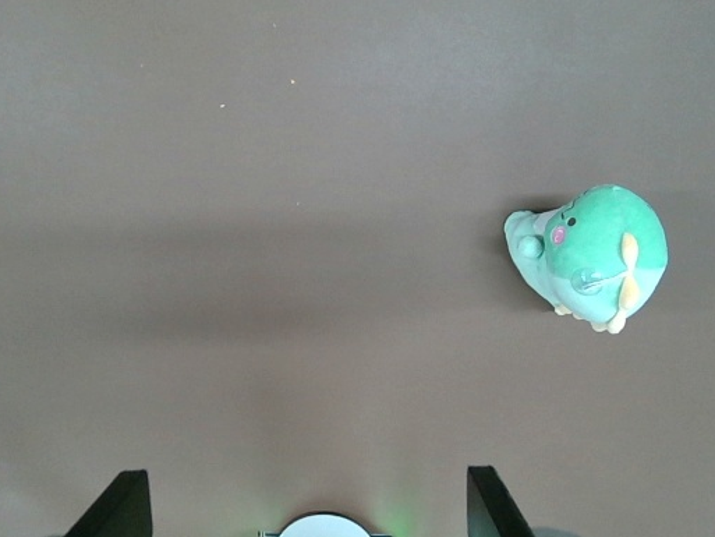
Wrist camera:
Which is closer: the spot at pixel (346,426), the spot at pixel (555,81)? Depth-wise, of the spot at pixel (346,426) and the spot at pixel (555,81), the nearer is the spot at pixel (555,81).
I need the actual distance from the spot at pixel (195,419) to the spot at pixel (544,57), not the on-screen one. The 3D distance between the spot at pixel (195,419) and the spot at pixel (544,57) comes to 0.607 m.
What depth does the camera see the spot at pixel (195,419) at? The estimated depth of the spot at pixel (195,419) from the camera is 0.706 m.
